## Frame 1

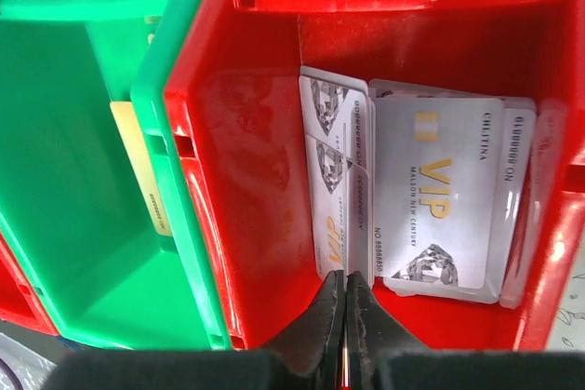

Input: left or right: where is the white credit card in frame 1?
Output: Right
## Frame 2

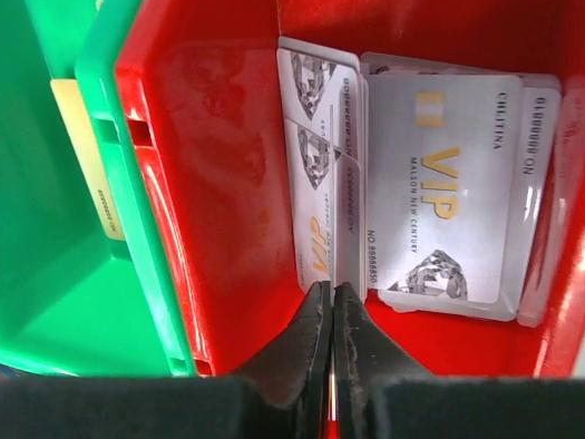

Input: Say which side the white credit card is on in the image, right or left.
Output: Right
